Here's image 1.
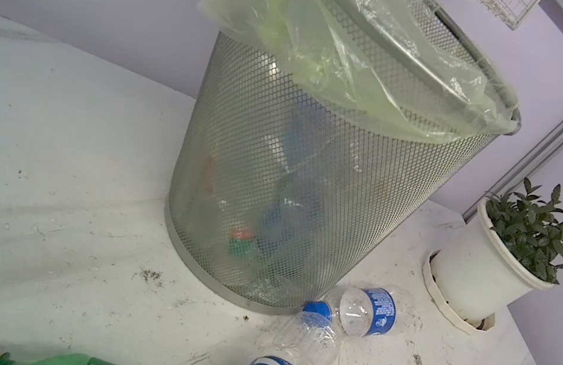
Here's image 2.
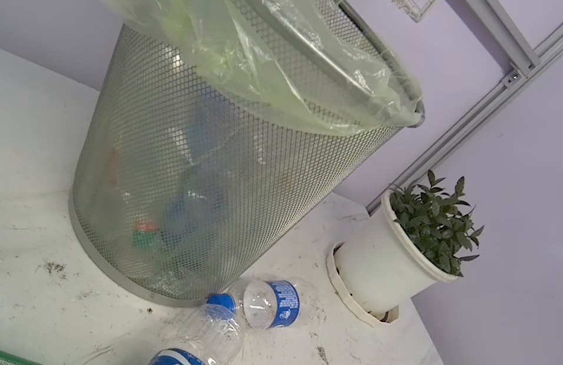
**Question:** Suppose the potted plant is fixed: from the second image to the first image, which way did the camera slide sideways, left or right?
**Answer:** left

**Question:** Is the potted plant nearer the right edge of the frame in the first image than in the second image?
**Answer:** yes

